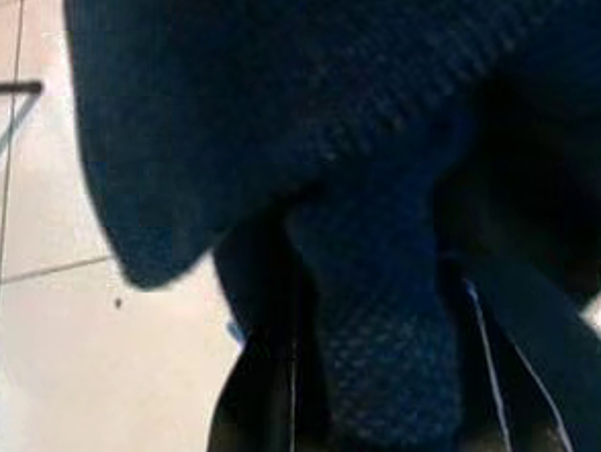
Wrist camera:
Figure out whether the surface at x=50, y=250 or the surface at x=409, y=174 is nearer the camera. surface at x=409, y=174
Determine whether the surface at x=209, y=52 is positioned at a distance of less than 9 centimeters from the camera. Return a boolean. True
How far does the surface at x=446, y=391 lie from the point of view of this shot? (Unit: centimeters) No need to be exact. 7
depth of the surface at x=229, y=91
(Unit: centimeters) No need to be exact. 7
How far is the surface at x=317, y=144 from where the picture was taken? (Unit: centimeters) No need to be exact. 7
what is distance of the surface at x=176, y=17 to the camera
(Unit: centimeters) No need to be exact. 7
